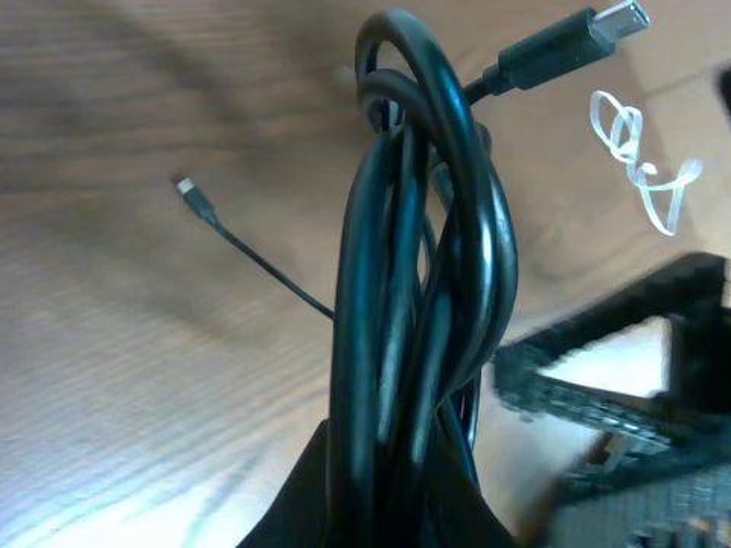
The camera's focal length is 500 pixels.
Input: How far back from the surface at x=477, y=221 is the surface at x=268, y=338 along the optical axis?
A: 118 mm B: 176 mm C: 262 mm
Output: C: 262 mm
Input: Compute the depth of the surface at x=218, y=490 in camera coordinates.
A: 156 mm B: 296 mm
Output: B: 296 mm
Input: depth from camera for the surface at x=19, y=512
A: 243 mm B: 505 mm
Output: A: 243 mm
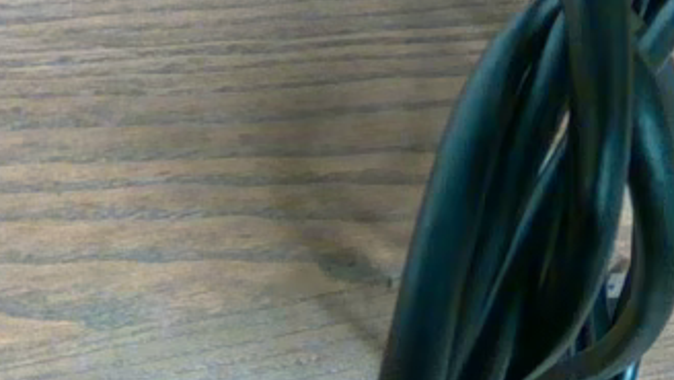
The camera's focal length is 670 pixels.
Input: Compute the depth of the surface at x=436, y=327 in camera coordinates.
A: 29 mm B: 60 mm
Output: B: 60 mm
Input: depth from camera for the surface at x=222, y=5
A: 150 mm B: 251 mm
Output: B: 251 mm
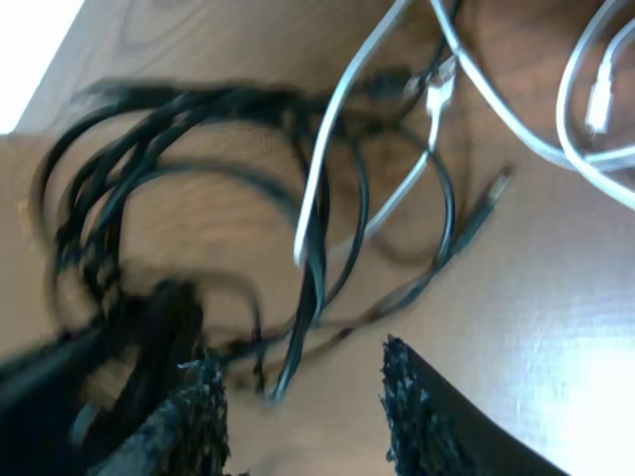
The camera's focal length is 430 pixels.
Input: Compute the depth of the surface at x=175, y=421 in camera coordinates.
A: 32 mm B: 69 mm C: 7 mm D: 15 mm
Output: B: 69 mm
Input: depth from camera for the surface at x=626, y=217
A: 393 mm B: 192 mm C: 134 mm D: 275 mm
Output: B: 192 mm
